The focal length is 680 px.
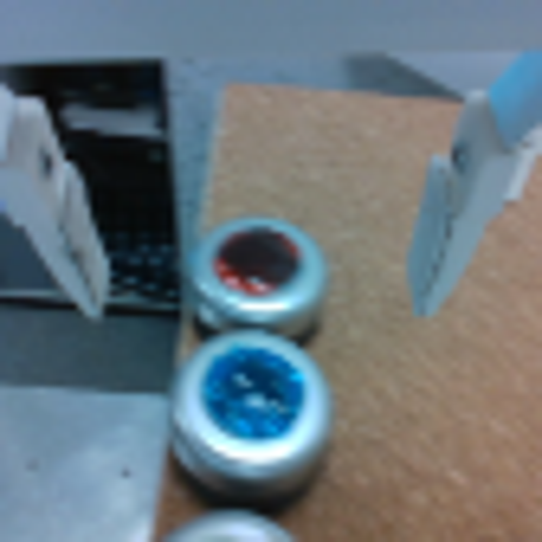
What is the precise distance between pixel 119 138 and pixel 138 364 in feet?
1.971

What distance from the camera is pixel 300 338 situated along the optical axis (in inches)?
13.27

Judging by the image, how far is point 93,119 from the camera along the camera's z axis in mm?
1551

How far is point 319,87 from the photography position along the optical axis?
1076 mm

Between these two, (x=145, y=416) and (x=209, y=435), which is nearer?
(x=209, y=435)

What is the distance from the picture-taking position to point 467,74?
1.066m

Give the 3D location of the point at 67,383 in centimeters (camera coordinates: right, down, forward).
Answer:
(-53.6, 28.8, 174.8)

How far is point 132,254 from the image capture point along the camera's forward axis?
184.8cm

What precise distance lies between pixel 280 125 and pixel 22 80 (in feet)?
3.865

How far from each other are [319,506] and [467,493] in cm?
6.5

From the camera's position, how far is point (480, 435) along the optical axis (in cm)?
31.6

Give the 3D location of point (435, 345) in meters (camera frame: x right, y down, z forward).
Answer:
(0.081, 0.038, 0.349)

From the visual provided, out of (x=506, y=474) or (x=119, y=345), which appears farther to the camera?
(x=119, y=345)

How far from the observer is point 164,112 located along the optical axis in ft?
5.117

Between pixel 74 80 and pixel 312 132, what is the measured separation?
4.018ft

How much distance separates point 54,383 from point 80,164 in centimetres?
56.4

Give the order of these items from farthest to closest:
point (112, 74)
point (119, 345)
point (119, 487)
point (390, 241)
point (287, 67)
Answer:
point (119, 345)
point (112, 74)
point (287, 67)
point (119, 487)
point (390, 241)

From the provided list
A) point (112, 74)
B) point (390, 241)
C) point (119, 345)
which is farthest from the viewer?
point (119, 345)

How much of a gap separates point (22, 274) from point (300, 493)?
64.70 inches

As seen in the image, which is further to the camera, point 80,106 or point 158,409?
point 80,106

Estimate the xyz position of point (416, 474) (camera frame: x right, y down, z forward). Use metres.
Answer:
(0.061, 0.090, 0.302)

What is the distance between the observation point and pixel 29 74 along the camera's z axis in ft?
4.860

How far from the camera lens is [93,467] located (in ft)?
2.421
